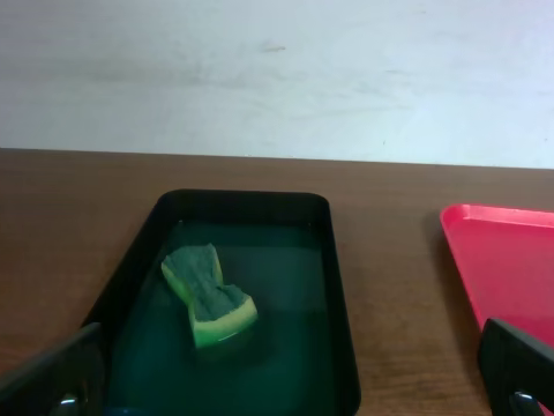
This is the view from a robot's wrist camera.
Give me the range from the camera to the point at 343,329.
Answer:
~11.1in
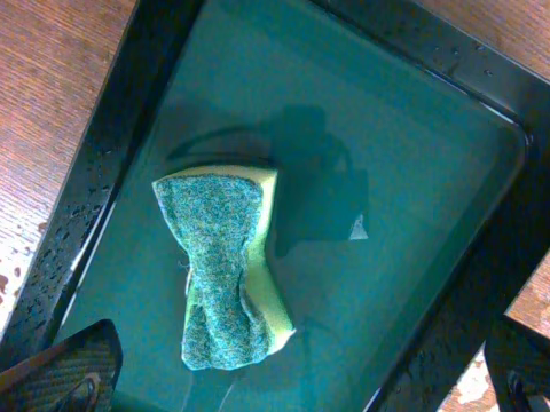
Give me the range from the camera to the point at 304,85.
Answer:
~7.0in
